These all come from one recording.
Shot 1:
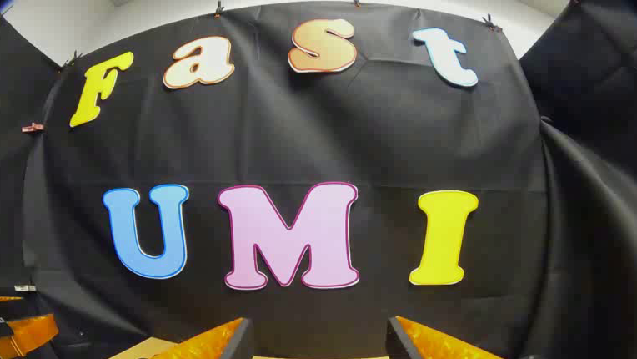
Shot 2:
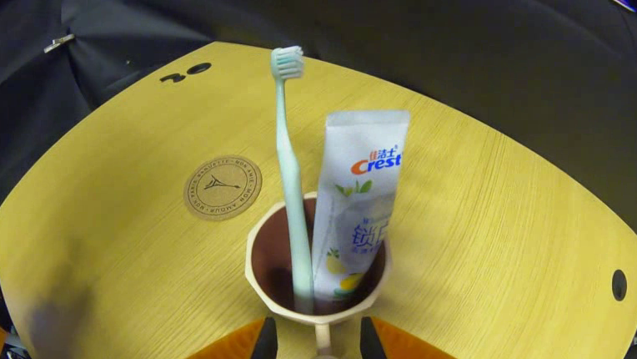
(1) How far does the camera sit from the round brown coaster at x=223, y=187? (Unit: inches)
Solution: 10.9 in
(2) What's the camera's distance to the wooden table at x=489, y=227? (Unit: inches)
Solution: 9.0 in
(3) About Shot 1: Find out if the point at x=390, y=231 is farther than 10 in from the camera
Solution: Yes
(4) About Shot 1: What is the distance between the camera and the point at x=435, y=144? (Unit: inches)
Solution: 27.3 in
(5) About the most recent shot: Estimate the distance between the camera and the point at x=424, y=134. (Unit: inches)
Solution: 12.6 in
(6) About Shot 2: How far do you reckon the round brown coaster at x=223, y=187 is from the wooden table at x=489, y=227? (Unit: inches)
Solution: 11.3 in
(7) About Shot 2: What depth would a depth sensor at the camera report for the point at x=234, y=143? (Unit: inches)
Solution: 12.8 in
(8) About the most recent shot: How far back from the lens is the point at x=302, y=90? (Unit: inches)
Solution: 15.7 in
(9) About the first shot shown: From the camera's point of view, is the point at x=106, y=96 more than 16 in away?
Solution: Yes
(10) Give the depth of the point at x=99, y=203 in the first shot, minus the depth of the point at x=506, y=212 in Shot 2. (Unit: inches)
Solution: 15.8 in
